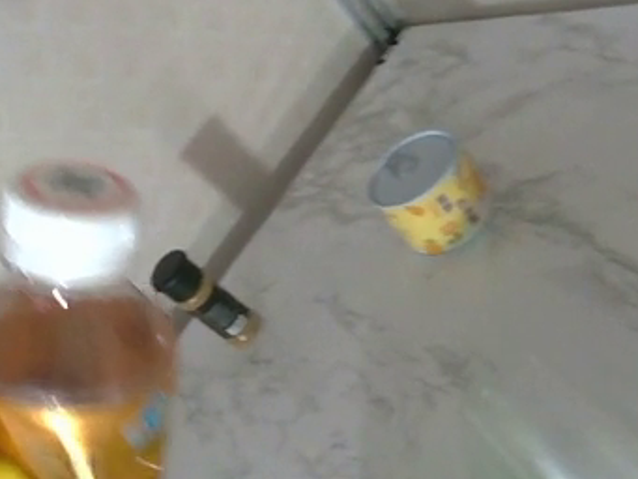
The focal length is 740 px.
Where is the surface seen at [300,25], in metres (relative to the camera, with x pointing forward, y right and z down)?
(0.844, -0.023, -0.240)

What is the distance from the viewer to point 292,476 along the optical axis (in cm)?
52.7

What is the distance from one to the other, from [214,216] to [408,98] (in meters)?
0.243

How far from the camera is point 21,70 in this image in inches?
26.12

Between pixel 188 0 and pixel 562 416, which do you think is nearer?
pixel 562 416

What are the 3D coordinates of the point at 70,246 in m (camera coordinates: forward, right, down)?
(0.151, -0.053, 0.001)

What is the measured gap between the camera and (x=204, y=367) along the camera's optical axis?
674 millimetres

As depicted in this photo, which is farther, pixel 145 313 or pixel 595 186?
pixel 595 186

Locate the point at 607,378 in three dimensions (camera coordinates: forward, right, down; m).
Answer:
(0.436, 0.163, 0.080)

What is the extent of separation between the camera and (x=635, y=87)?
571mm

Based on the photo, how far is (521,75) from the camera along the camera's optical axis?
2.174 ft

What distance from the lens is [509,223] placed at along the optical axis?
21.99 inches

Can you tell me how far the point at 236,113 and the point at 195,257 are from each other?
16.5cm

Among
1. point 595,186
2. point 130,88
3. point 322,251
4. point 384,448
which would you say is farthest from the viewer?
point 130,88

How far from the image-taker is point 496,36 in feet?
2.367

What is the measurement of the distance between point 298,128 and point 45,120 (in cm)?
29.8

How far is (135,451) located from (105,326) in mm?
33

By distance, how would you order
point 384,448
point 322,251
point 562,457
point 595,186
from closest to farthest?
point 562,457 → point 384,448 → point 595,186 → point 322,251

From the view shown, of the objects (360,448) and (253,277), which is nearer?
(360,448)

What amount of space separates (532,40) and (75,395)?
61.5cm

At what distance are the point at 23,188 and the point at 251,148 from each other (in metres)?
0.686

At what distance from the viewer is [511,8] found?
75.4 cm

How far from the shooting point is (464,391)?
487mm
